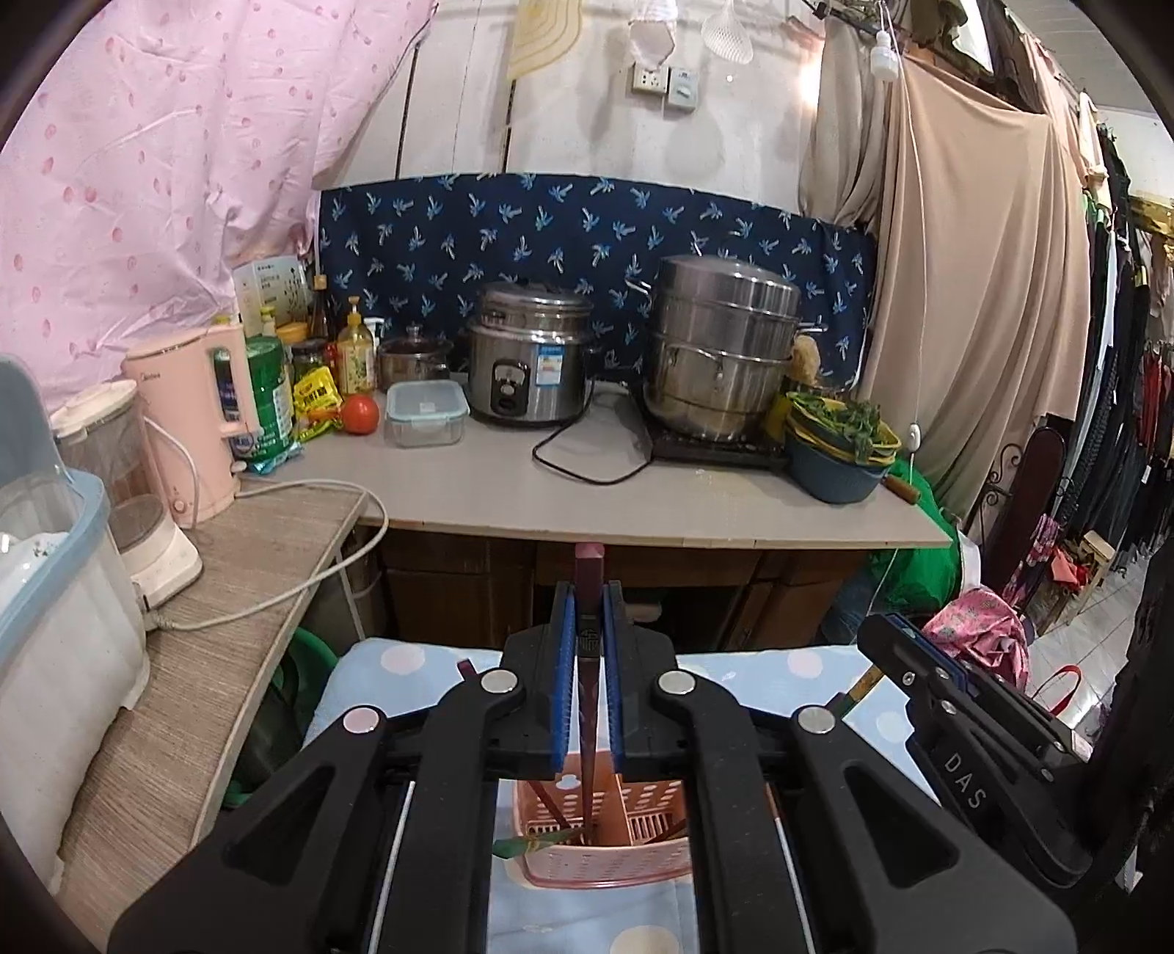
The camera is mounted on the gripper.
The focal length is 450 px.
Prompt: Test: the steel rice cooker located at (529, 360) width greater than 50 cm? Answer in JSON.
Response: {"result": false}

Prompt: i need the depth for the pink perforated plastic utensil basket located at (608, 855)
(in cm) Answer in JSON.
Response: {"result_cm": 18.0}

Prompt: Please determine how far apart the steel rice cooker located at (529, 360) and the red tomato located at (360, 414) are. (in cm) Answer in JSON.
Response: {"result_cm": 33.1}

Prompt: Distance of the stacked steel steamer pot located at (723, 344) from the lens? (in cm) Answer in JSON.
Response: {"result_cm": 70.4}

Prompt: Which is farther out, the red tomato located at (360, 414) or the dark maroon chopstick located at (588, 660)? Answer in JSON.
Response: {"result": "red tomato"}

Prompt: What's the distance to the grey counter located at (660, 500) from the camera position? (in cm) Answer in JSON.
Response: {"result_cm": 70.5}

